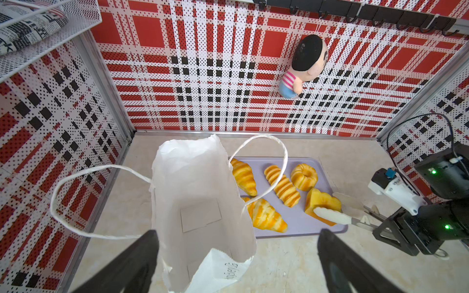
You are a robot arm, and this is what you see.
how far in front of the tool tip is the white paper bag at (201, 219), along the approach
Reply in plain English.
In the gripper's forward direction, the gap from the tips to the white paper bag at (201, 219) measures 10.6 inches.

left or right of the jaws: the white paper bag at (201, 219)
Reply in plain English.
To line up with the white paper bag at (201, 219), the gripper must shift left.

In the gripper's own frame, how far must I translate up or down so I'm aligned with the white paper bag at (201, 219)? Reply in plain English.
The TCP, moving up or down in the gripper's frame to center on the white paper bag at (201, 219), needs to go 12.0 inches down.

